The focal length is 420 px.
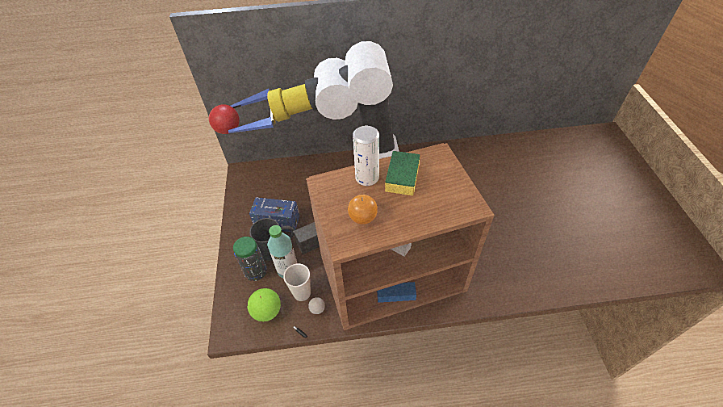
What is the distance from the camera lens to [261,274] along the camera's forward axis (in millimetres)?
1154

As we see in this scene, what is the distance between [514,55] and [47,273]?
7.841 feet

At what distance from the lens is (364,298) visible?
111.1cm

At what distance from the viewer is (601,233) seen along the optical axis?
1.234 metres

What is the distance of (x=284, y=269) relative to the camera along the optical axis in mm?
1131

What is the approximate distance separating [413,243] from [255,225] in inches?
18.00

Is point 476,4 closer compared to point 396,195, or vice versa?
point 396,195

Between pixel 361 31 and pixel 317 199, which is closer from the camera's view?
pixel 317 199

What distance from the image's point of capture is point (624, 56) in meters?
1.353

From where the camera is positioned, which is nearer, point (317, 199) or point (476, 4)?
point (317, 199)

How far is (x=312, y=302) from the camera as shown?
1.079 meters

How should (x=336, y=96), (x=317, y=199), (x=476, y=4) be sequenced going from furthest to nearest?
(x=476, y=4), (x=336, y=96), (x=317, y=199)

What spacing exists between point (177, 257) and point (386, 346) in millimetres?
1172

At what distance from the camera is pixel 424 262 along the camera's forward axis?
0.987 metres

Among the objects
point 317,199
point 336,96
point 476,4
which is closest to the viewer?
point 317,199

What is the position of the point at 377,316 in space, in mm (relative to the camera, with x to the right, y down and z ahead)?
(40, 291, 1077)

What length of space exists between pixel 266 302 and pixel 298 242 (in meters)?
0.210

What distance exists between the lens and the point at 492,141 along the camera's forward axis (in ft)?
4.899

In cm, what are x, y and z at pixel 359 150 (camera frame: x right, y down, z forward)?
(-0.4, -10.7, 84.5)

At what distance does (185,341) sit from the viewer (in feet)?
6.231

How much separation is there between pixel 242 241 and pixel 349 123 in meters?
0.567

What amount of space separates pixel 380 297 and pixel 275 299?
10.53 inches

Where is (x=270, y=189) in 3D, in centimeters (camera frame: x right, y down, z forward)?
(-29.9, -4.7, 138.2)
